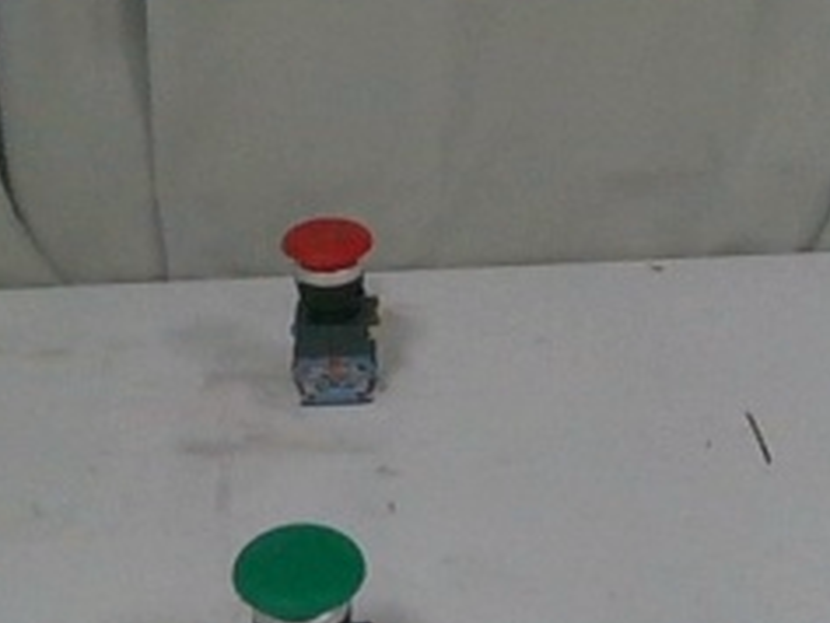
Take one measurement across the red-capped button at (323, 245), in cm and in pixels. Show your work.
Physical span: about 3.8 cm
Opposite edges: (281, 245), (372, 245)
Span in pixels = 372 - 281 = 91 px
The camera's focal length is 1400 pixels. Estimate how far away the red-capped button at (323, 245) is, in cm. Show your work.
Distance from the camera = focal length * physical span / span in pixels = 1400 * 3.8 / 91 = 58.5 cm
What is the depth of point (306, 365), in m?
0.598
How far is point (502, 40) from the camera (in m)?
0.632
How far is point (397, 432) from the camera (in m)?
0.591
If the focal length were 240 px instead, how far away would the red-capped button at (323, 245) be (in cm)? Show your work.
Distance from the camera = focal length * physical span / span in pixels = 240 * 3.8 / 91 = 10.0 cm
